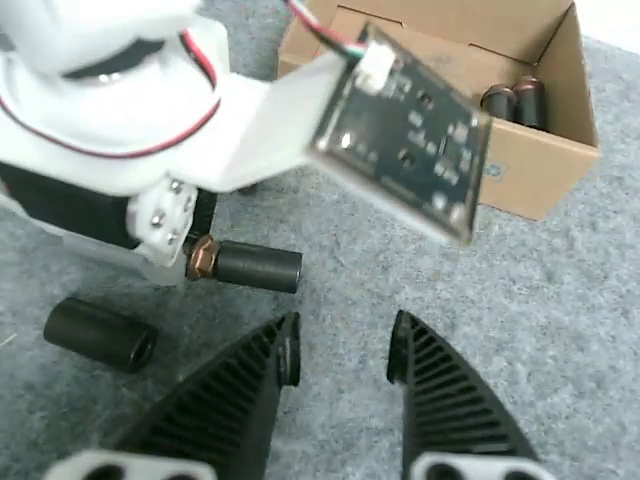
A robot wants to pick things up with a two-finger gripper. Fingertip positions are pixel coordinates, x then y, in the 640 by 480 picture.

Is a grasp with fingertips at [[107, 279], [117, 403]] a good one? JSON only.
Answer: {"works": false, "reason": "blocked"}

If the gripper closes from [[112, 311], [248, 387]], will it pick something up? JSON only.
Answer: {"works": false, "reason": "finger_hits_object"}

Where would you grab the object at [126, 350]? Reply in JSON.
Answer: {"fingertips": [[13, 296], [198, 382]]}

